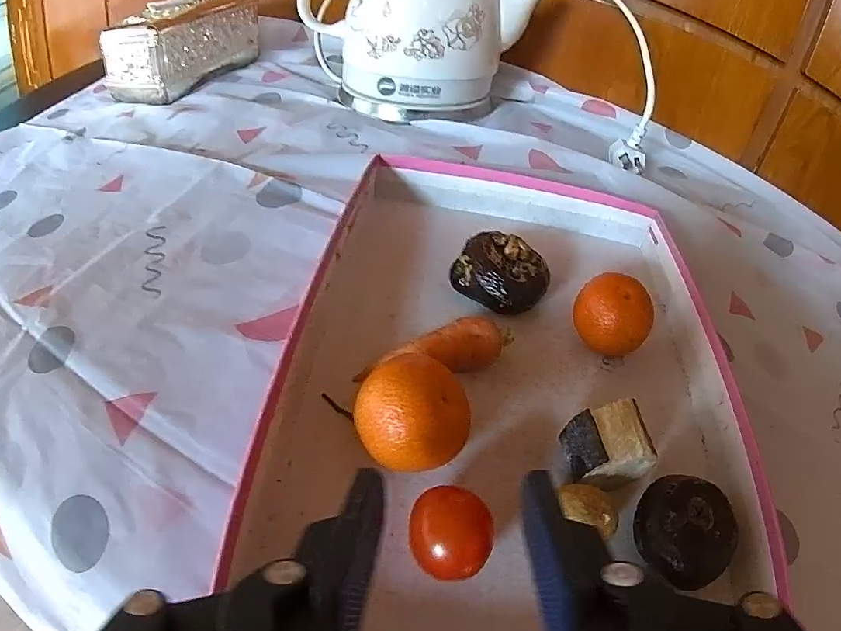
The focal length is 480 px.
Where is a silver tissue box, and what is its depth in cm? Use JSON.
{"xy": [181, 46], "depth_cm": 36.4}
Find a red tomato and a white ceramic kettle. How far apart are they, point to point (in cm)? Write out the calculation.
Red tomato: at (451, 532), depth ≈ 13.5 cm
White ceramic kettle: at (423, 30), depth ≈ 32.6 cm
Offset in the image plane ≈ 32.2 cm
Depth offset = 32.6 − 13.5 = 19.1 cm
Distance = √(offset in the image plane² + depth offset²) = √(32.2² + 19.1²) = 37.4 cm
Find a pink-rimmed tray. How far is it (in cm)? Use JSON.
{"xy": [661, 359], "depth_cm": 23.2}
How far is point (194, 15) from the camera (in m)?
0.356
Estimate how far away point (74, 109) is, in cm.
38.2
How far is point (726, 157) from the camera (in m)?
0.431
